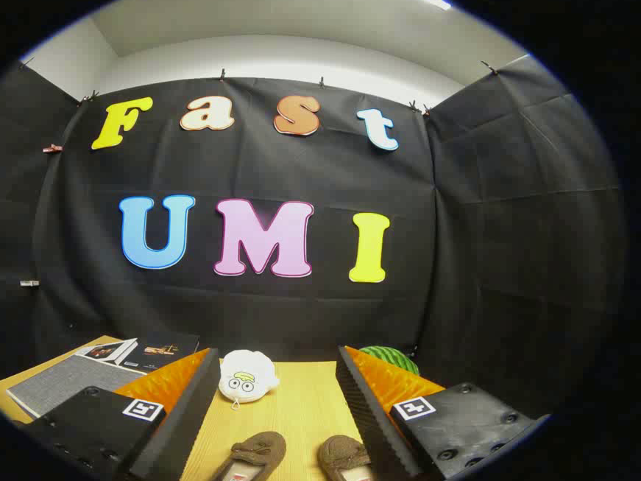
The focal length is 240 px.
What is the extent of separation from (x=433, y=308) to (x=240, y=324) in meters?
0.87

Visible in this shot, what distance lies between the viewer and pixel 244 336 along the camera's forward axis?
82.3cm

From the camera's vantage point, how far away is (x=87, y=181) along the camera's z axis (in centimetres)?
66.2

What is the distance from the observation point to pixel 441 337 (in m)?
0.94

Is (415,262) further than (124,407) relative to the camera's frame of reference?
Yes

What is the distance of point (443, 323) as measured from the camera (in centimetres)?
95.3

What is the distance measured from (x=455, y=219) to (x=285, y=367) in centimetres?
99.0

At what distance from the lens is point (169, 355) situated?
452 mm

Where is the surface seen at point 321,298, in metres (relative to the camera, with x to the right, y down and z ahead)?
(0.007, 0.258, 0.914)

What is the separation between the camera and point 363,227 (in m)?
0.98

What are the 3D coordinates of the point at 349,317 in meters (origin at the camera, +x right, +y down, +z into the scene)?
(0.126, 0.359, 0.941)

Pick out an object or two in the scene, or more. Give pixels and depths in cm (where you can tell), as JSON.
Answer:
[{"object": "white plush toy", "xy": [246, 376], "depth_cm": 46.8}, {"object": "grey mat", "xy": [63, 384]}, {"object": "green striped ball", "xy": [392, 359]}]

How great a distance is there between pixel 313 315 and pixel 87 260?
39.15 inches

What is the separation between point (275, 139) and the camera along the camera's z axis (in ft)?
2.99

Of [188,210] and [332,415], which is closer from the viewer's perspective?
[332,415]

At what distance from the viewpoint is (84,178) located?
65.4 centimetres

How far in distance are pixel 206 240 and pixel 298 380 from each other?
25.01 inches

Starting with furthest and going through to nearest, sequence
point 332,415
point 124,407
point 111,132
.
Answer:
point 111,132 > point 332,415 > point 124,407
